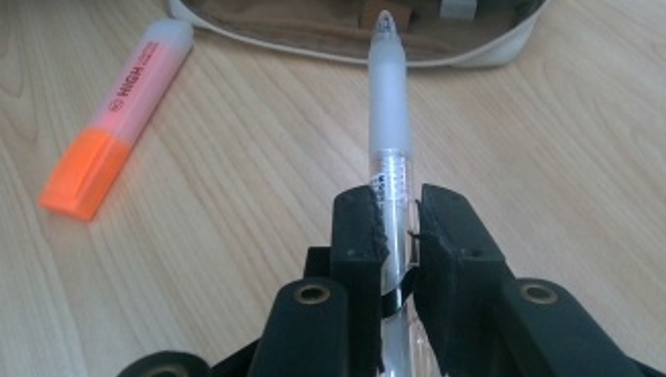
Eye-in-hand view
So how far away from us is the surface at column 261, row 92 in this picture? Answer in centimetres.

23.2 centimetres.

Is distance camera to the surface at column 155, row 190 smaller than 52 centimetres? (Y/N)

Y.

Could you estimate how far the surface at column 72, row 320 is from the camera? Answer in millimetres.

185 millimetres.

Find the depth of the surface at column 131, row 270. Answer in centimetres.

19.2 centimetres.

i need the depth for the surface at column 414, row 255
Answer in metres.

0.089 metres.

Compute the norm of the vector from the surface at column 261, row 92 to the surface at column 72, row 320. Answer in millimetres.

134 millimetres.

